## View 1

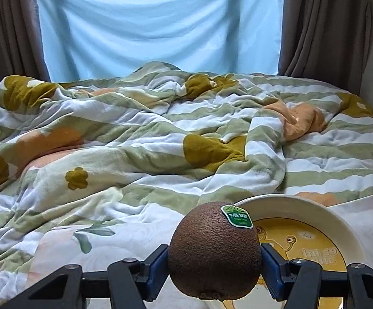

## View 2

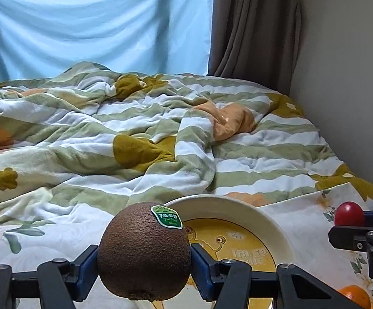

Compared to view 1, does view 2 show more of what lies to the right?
yes
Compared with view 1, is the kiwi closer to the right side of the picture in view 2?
no
